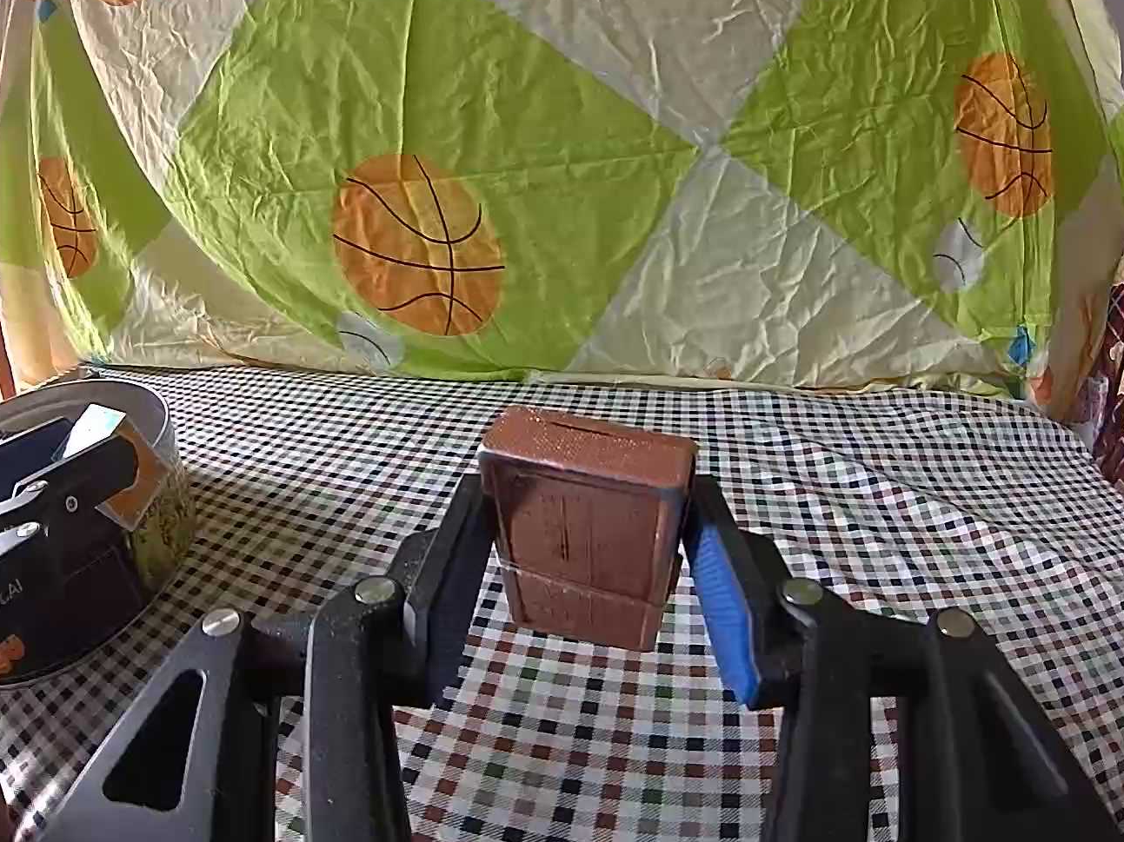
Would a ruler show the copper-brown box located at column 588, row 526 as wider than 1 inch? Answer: yes
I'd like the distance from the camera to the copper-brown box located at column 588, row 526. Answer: 4.2 inches
